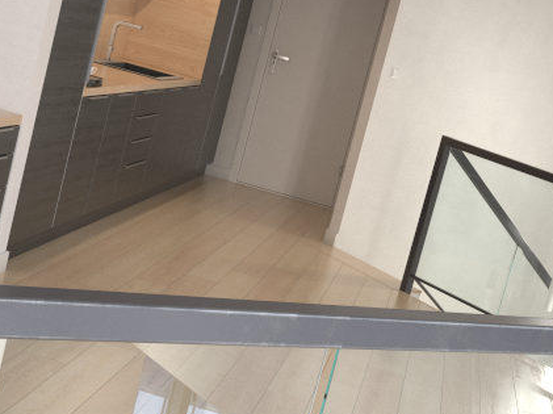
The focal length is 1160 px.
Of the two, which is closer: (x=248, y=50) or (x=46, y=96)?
(x=46, y=96)

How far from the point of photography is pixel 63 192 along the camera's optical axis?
19.9 ft

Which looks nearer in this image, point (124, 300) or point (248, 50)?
point (124, 300)

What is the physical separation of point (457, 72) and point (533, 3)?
0.85m

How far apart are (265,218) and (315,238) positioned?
46 centimetres

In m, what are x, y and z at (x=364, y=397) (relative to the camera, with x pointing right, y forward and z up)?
(0.13, 1.75, -0.29)

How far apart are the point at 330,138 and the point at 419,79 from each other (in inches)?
64.8

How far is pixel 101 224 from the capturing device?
696 centimetres

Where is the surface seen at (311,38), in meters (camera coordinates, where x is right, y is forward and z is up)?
(0.29, 9.53, 1.38)

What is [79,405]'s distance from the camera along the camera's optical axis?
4.81 feet

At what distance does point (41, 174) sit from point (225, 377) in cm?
422

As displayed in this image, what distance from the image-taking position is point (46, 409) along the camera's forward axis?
1.44 meters

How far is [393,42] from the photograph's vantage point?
787 centimetres

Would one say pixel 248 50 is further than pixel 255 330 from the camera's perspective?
Yes

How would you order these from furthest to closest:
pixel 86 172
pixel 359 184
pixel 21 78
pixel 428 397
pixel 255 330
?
pixel 359 184 > pixel 86 172 > pixel 21 78 > pixel 428 397 > pixel 255 330

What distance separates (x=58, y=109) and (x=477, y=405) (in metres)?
4.05

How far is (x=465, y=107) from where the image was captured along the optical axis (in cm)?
843

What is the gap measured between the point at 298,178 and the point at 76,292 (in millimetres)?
8285

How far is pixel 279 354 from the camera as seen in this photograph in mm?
1629

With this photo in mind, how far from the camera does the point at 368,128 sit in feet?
26.1

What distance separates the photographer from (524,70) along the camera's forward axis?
28.5 feet

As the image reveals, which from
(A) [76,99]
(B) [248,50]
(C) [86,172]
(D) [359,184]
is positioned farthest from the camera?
(B) [248,50]

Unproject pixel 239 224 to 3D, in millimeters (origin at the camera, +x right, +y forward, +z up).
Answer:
(-250, 8042, -117)
